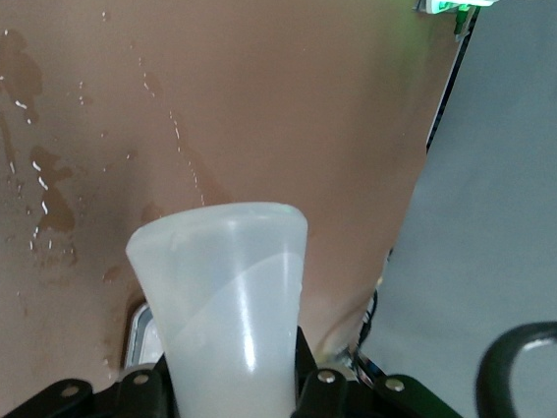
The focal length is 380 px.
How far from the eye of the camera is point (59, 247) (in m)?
0.345

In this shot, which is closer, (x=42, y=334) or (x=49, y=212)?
(x=49, y=212)

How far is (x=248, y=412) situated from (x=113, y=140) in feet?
0.932

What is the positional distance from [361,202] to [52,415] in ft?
2.193

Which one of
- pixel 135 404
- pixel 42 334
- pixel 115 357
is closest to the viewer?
pixel 135 404

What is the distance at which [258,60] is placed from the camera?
402 mm

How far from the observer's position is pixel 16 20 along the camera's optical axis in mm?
245

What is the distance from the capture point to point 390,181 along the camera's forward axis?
0.771 metres

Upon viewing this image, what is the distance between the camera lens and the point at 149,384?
0.112 m

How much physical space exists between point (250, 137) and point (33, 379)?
0.354m

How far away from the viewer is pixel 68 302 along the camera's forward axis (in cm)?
38.1

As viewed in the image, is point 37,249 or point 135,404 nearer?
point 135,404

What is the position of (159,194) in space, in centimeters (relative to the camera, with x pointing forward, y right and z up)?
(39.6, -12.5, 1.6)

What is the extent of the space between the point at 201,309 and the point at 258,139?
36.2cm

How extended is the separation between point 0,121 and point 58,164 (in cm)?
5.4

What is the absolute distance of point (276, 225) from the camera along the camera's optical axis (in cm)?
12.2

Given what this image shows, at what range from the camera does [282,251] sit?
12.3cm

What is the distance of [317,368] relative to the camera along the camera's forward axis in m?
0.123

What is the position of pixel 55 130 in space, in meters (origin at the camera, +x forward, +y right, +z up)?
(0.295, -0.178, 0.063)

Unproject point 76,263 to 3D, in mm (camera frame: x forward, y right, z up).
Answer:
(366, -199, -53)

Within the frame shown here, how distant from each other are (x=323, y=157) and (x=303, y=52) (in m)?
0.172

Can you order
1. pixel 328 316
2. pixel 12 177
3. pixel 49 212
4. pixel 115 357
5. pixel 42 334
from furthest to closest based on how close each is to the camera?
pixel 328 316
pixel 115 357
pixel 42 334
pixel 49 212
pixel 12 177

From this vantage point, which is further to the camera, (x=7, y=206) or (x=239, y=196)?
(x=239, y=196)
